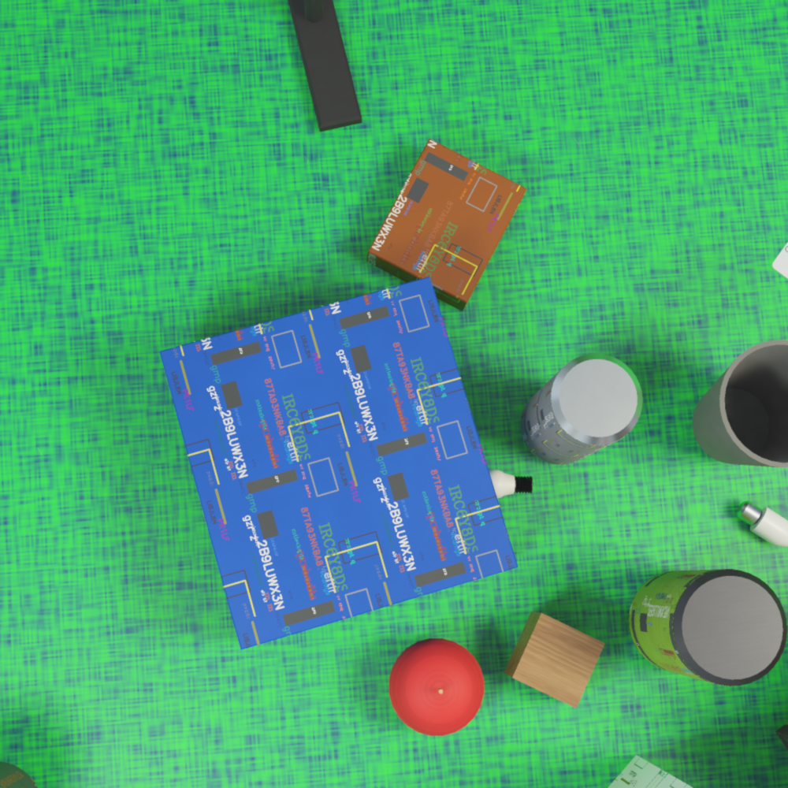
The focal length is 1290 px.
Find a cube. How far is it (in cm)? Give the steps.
Position in the image: (554, 658)
Endpoints: (517, 641), (590, 675)
Span in pixels = √((590 − 517)² + (675 − 641)²) = 81 px
Actual span ≈ 5.2 cm
Depth = focal length × actual span ÷ span in pixels = 1290 × 5.2 ÷ 81 = 82.8 cm
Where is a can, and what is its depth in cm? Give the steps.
Position in the image: (581, 410)
Endpoints: (550, 378), (611, 443)
Span in pixels = √((611 − 550)² + (443 − 378)²) = 89 px
Actual span ≈ 5.1 cm
Depth = focal length × actual span ÷ span in pixels = 1290 × 5.1 ÷ 89 = 73.9 cm
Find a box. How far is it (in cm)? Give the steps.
Position in the image: (336, 462)
Endpoints: (295, 314), (379, 608)
Span in pixels = √((379 − 295)² + (608 − 314)²) = 306 px
Actual span ≈ 18.4 cm
Depth = focal length × actual span ÷ span in pixels = 1290 × 18.4 ÷ 306 = 77.6 cm
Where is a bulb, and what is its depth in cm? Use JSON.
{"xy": [510, 483], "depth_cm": 84.4}
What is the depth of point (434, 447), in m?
0.775
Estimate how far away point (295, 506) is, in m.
0.767
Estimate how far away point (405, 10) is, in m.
0.905
